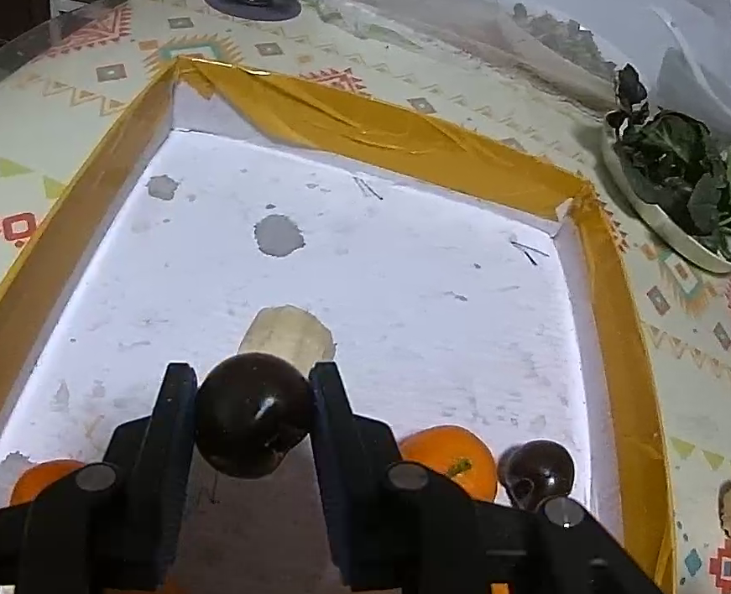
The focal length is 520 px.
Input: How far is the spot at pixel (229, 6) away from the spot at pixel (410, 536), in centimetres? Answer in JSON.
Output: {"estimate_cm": 40.5}
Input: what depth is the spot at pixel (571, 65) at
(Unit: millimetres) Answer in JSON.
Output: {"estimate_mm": 399}
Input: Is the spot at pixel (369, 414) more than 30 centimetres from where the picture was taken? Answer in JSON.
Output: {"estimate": false}
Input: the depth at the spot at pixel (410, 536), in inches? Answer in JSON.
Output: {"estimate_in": 2.9}
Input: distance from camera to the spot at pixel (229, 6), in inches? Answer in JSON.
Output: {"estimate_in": 14.0}
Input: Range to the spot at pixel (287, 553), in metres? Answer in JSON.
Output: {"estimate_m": 0.147}
